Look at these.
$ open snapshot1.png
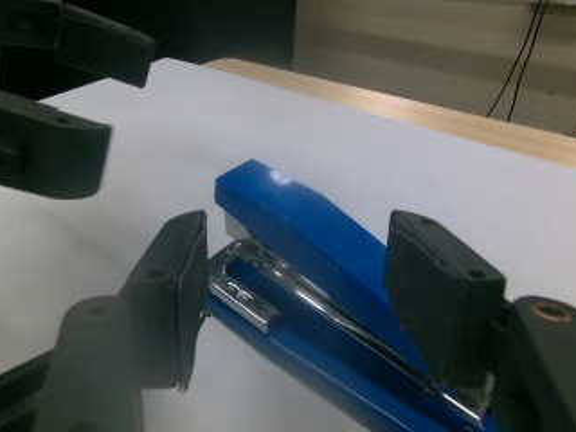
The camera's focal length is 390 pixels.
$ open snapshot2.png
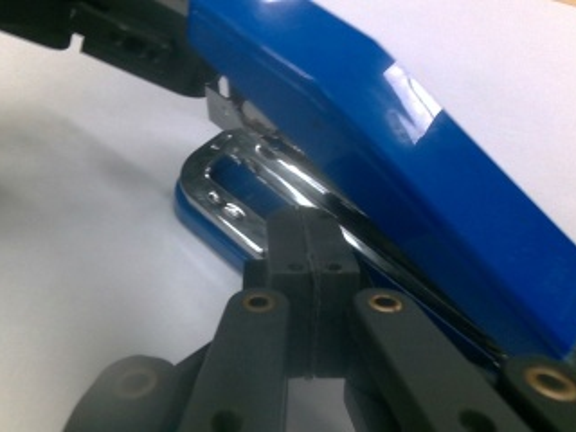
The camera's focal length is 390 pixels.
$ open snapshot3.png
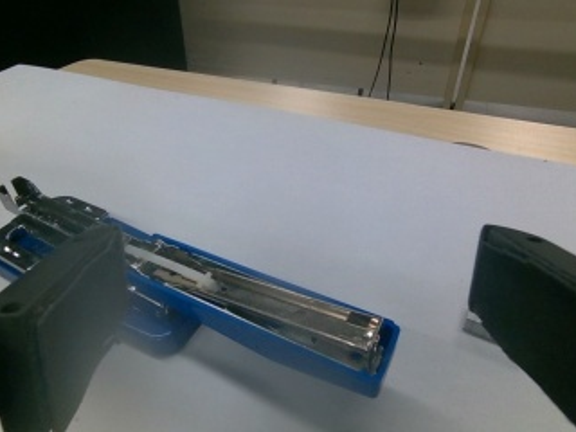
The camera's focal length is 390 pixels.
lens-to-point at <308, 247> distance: 213 mm
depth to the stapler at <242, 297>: 145 mm
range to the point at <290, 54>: 1418 mm
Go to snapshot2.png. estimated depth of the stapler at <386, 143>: 73 mm
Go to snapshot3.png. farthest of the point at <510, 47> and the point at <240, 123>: The point at <510, 47>
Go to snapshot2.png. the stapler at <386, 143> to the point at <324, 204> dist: 30 mm
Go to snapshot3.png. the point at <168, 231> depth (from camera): 227 mm
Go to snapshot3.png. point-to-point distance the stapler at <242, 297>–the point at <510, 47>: 1357 mm
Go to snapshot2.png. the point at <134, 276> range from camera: 122 mm
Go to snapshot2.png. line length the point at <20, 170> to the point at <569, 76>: 242 mm
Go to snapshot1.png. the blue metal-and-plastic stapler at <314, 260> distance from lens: 140 mm
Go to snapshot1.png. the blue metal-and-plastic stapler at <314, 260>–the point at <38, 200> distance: 210 mm
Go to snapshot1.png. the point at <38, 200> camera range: 251 mm
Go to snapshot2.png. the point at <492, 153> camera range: 156 mm
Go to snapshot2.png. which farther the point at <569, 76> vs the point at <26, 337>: The point at <569, 76>
